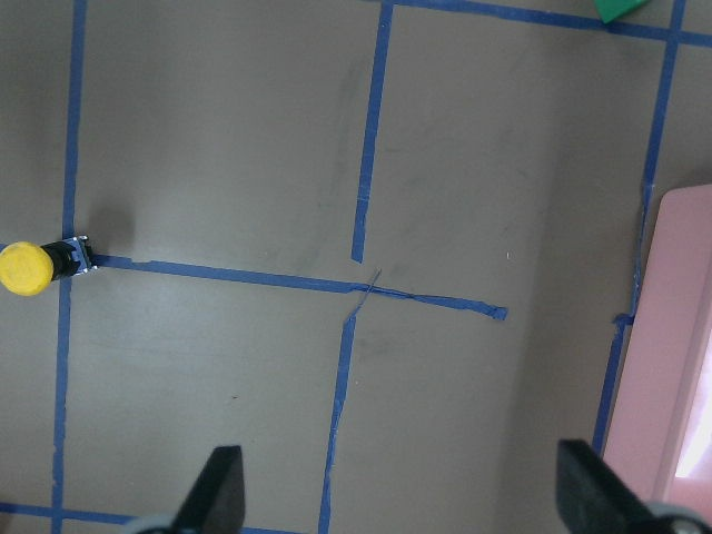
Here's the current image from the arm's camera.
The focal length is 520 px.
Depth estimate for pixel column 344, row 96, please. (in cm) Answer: 42.0 cm
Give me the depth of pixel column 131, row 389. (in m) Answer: 0.453 m
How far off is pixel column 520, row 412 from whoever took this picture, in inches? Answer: 18.1 in
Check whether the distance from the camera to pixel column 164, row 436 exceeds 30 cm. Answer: yes
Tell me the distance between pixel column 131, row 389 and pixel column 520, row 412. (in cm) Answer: 34.4 cm
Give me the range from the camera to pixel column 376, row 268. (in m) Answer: 0.441 m
